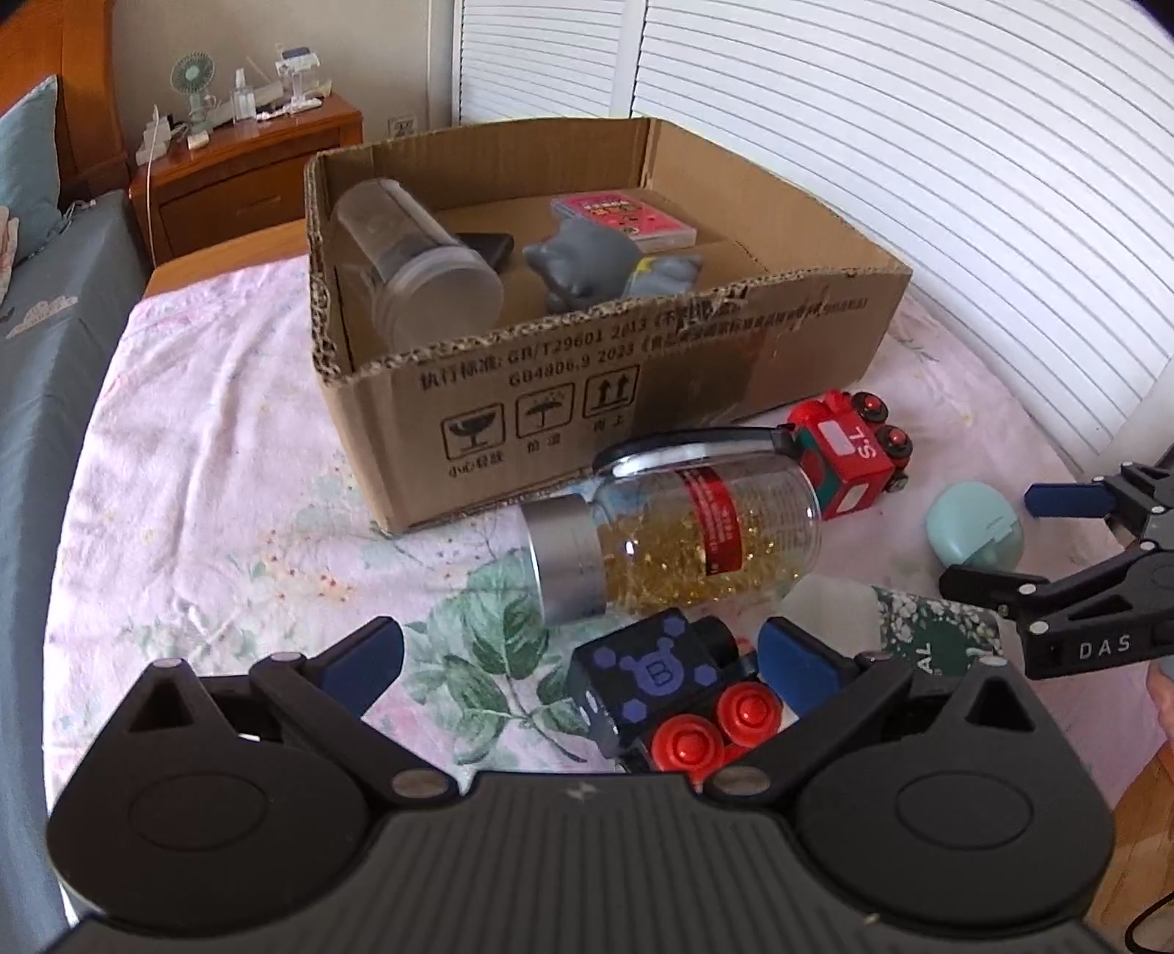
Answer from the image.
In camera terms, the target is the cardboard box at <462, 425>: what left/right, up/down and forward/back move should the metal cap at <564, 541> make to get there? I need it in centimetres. left by 3.1 cm, up by 3.4 cm, forward by 1.2 cm
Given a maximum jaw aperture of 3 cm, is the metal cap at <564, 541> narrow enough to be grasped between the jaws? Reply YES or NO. YES
